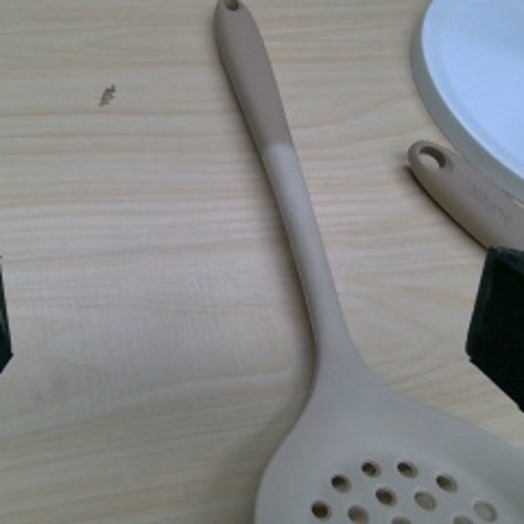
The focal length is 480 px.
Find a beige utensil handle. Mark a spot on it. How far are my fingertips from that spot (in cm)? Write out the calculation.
Where the fingertips would meet: at (246, 270), depth ≈ 11.2 cm
Beige utensil handle: at (472, 201), depth ≈ 22.0 cm
Ahead = object depth − fingertip depth = 22.0 − 11.2 = 10.8 cm
Right of the fingertips ≈ 11.5 cm
Down from the fingertips ≈ -3.0 cm
Total distance = √(ahead² + right² + down²) = √(10.8² + 11.5² + (-3.0)²) = 16.1 cm
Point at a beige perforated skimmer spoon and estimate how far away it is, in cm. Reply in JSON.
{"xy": [380, 461], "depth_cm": 17.1}
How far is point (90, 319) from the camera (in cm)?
19.1
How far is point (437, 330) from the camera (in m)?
0.205
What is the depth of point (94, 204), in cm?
21.5
